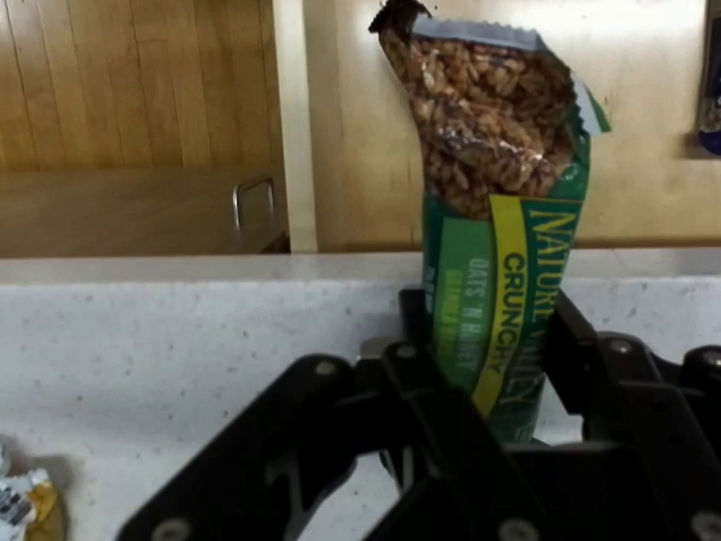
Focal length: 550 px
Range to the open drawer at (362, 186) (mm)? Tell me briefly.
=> I'd estimate 327 millimetres.
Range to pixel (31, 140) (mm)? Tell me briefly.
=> I'd estimate 1082 millimetres.
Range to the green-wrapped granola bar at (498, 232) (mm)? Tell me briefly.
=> I'd estimate 132 millimetres.
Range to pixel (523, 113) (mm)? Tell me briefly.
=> I'd estimate 124 millimetres.
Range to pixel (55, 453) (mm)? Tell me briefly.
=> I'd estimate 214 millimetres.
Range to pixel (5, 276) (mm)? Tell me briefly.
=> I'd estimate 205 millimetres.
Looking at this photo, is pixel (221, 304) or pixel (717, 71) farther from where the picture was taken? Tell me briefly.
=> Pixel (717, 71) lies farther out.
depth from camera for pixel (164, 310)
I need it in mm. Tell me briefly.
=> That's 192 millimetres.
